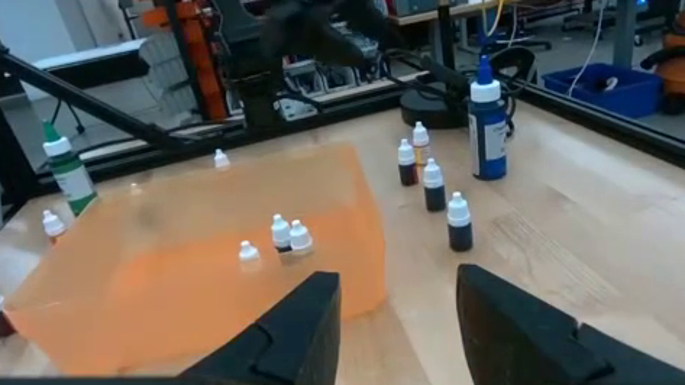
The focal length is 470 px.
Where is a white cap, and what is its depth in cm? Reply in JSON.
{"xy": [459, 214], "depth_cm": 36.0}
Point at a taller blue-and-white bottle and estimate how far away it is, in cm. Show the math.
Pixel: (488, 106)
Edge pixels: (488, 60), (488, 180)
Span in the image = 180 − 60 = 120 px
Actual span ≈ 11.4 cm
Distance from the camera = focal length × actual span ÷ span in the image = 470 × 11.4 ÷ 120 = 44.6 cm
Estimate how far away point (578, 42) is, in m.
3.593
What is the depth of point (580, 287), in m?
0.313
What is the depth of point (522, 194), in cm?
43.6
